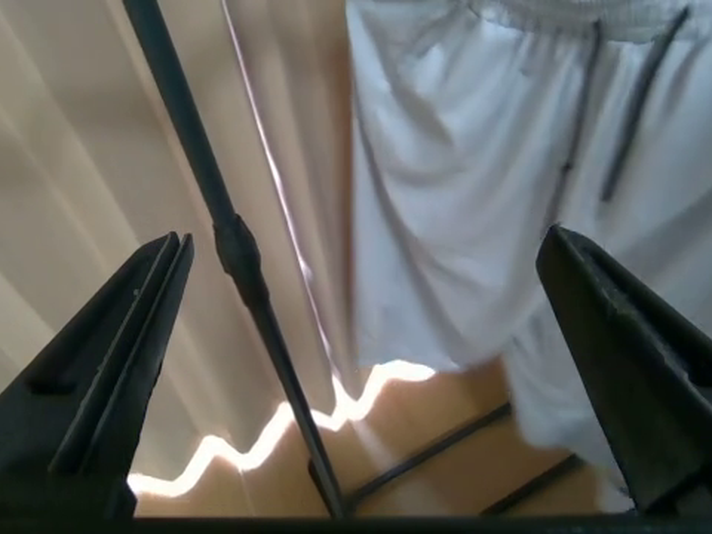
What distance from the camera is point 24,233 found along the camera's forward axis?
1.635 feet

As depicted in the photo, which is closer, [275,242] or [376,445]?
[275,242]

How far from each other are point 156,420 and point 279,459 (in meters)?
0.317

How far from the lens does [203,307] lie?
695mm

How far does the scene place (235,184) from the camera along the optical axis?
1.871 ft

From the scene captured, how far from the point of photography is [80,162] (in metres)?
0.478

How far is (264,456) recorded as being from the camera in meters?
1.019

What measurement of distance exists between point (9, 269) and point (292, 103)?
369 millimetres

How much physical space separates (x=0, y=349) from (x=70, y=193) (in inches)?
9.66

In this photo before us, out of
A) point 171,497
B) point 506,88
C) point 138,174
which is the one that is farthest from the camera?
point 171,497

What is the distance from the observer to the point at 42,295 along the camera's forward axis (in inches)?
21.87

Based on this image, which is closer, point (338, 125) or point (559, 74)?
point (559, 74)

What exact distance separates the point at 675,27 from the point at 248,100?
0.376 meters

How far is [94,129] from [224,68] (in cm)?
14.6

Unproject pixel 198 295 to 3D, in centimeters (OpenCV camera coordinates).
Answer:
(-22.7, 4.1, 68.1)

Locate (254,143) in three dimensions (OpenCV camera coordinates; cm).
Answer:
(-11.6, -14.2, 54.3)

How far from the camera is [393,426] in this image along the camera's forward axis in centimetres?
104.2

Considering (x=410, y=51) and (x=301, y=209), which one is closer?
(x=410, y=51)

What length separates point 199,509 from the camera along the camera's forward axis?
0.978m

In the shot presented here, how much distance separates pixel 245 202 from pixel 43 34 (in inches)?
10.35

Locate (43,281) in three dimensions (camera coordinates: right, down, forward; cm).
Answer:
(-36.8, 1.6, 54.4)

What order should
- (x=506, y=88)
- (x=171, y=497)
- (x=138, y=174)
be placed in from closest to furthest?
1. (x=506, y=88)
2. (x=138, y=174)
3. (x=171, y=497)

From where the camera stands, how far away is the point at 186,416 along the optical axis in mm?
822
